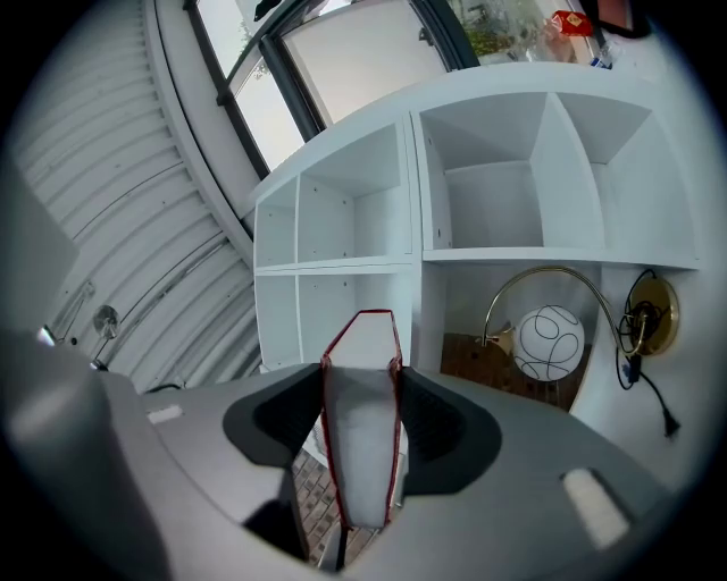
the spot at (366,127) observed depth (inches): 11
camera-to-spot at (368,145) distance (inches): 13
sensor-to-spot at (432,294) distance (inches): 12
